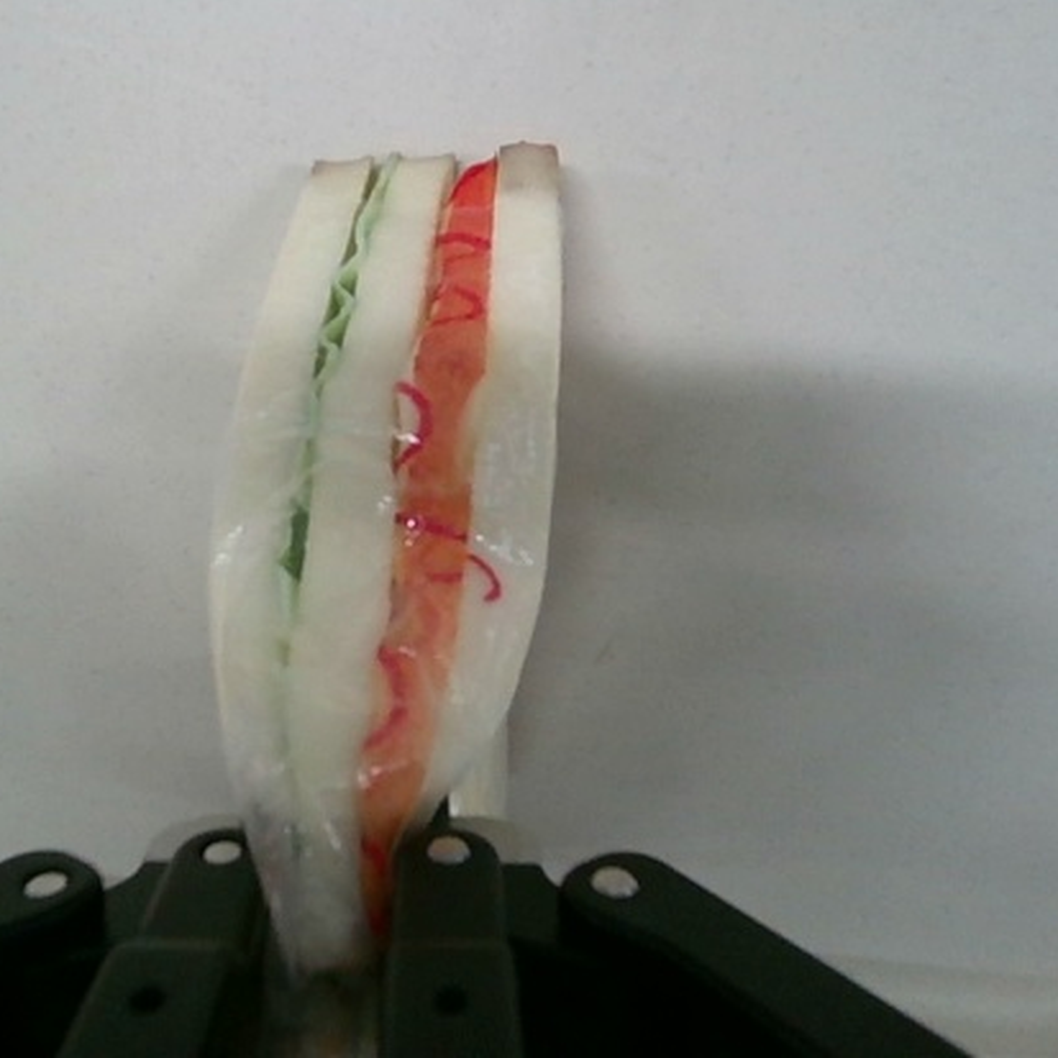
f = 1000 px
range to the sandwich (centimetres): 13.4
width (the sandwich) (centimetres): 4.6
